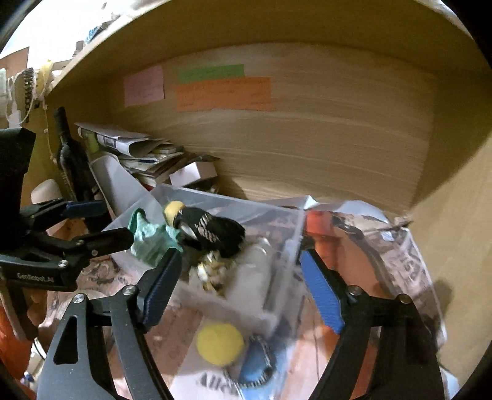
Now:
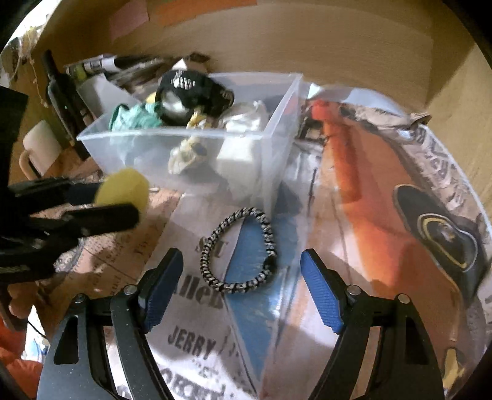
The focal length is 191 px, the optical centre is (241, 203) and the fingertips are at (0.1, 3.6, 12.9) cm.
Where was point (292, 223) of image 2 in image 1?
[283, 344]
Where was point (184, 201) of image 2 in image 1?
[203, 321]
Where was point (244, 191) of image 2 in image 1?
[252, 320]
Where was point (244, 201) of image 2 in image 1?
[251, 328]
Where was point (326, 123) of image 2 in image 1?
[318, 237]
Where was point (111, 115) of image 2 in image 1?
[129, 219]
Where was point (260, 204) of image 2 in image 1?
[263, 330]
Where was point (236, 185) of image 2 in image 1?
[246, 315]
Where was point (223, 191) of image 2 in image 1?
[235, 319]
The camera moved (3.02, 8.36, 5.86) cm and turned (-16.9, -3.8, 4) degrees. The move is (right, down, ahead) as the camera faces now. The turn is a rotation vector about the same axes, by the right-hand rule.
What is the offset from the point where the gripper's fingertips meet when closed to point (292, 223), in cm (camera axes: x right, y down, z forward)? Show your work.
Match in image 1: (283, 344)
Lens distortion: too large to triangulate
Depth: about 14.5 cm
Right of the camera = (x - centre x) * depth / focal length = (292 - 241) * 14.5 / 191 = 3.9 cm
Down from the camera = (y - centre y) * depth / focal length = (223 - 203) * 14.5 / 191 = 1.5 cm
From the fingertips = (right, down, depth) - fingertips = (3.9, 1.5, 14.5) - (0.1, 3.6, 12.9) = (3.8, -2.1, 1.6) cm
Would the fingertips close on that exact spot? no
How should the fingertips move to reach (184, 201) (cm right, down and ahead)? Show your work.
Match in image 1: (203, 321)
Lens distortion: too large to triangulate
Depth: about 17.0 cm
Right of the camera: about -5.2 cm
Down from the camera: about -0.3 cm
From the fingertips = (right, down, depth) - fingertips = (-5.2, -0.3, 17.0) - (0.1, 3.6, 12.9) = (-5.3, -3.9, 4.1) cm
Would the fingertips close on that exact spot? no
